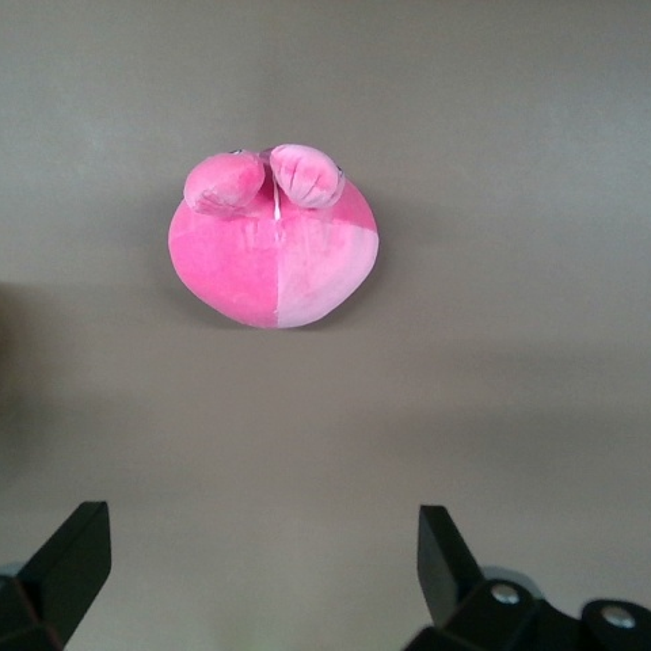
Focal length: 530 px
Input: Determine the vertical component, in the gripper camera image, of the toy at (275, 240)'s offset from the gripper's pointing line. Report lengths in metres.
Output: up 0.098 m
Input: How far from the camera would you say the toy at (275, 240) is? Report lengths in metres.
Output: 0.401 m
